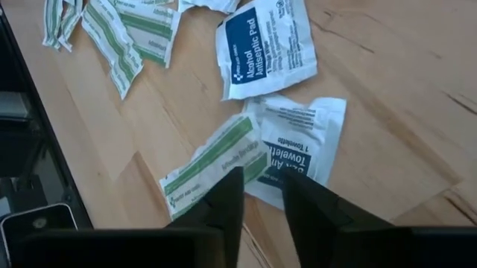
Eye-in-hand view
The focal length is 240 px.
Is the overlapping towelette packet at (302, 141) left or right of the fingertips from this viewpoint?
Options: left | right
right
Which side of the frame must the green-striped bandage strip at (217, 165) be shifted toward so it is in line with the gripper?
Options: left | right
right
